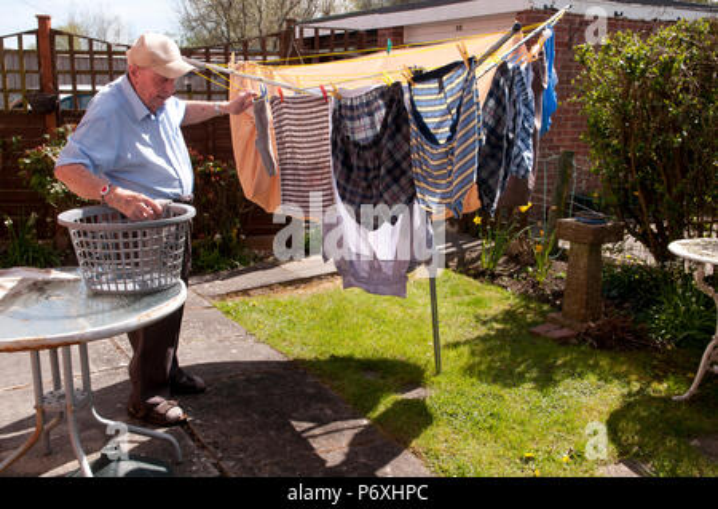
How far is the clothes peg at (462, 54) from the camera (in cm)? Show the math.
Opposite edges: (457, 42), (467, 66)
Physical size ≈ 12.7 cm
Size in the image = sqrt((467 - 457)^2 + (66 - 42)^2) = 26 px
Focal length ≈ 640 px
Distance from the camera = focal length * physical size / size in the image = 640 * 12.7 / 26 = 312.6 cm
